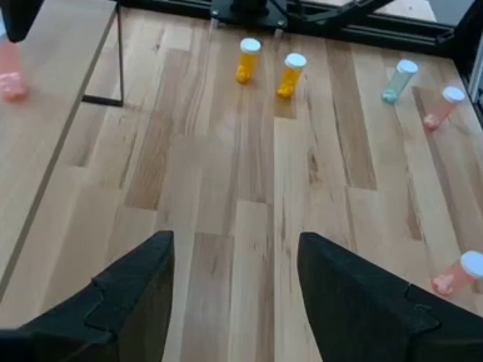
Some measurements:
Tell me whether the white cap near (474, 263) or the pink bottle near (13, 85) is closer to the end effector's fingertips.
the pink bottle
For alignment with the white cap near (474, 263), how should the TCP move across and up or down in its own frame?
right by 25.1 cm; down by 15.4 cm
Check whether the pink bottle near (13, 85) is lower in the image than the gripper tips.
no
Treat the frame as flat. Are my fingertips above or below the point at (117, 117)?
below
